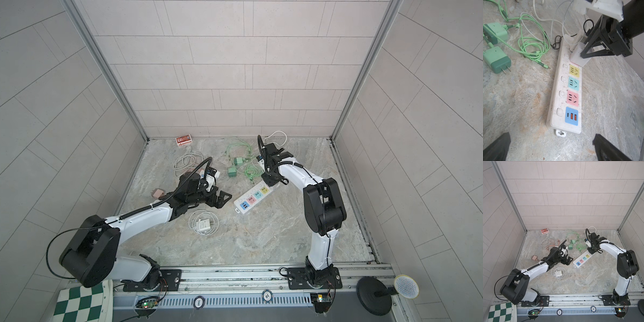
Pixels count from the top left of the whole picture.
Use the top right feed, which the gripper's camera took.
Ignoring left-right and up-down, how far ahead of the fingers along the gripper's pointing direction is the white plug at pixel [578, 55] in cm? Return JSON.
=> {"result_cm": 20.9}
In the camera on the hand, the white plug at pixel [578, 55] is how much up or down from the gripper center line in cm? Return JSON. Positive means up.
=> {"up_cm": 4.2}
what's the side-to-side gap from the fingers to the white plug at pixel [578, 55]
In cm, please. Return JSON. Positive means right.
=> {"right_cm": 8.0}
